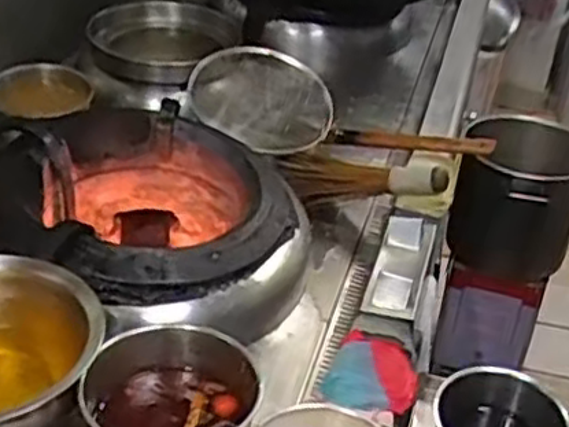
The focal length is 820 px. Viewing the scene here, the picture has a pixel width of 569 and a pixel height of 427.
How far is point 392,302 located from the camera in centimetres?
113.3

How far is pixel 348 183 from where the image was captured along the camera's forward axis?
4.660 ft

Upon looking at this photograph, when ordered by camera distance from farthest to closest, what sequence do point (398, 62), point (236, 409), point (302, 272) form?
point (398, 62) > point (302, 272) > point (236, 409)

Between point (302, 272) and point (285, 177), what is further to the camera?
point (285, 177)

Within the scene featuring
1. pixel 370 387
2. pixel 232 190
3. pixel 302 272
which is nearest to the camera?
pixel 370 387

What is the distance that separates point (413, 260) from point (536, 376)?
100.3cm

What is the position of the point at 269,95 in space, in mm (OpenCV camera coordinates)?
(-29, -231, 1613)

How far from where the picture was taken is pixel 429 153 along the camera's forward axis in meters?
1.455

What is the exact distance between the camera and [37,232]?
44.70 inches

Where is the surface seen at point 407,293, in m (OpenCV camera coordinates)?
(0.172, 0.111, 1.142)

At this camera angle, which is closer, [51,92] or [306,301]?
[306,301]

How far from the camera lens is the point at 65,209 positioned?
1299mm

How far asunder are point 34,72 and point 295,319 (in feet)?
2.292

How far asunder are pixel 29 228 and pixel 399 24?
114.3 centimetres

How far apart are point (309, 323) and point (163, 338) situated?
347 millimetres

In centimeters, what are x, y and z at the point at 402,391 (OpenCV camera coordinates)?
(15.1, 22.9, 104.8)

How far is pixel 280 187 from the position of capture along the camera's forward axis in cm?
134.7

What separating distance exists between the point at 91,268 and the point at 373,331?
39.1 cm

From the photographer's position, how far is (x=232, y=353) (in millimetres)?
961

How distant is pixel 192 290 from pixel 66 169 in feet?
1.048

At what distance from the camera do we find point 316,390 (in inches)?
42.08

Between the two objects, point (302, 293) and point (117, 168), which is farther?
point (117, 168)

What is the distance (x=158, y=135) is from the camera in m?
1.393
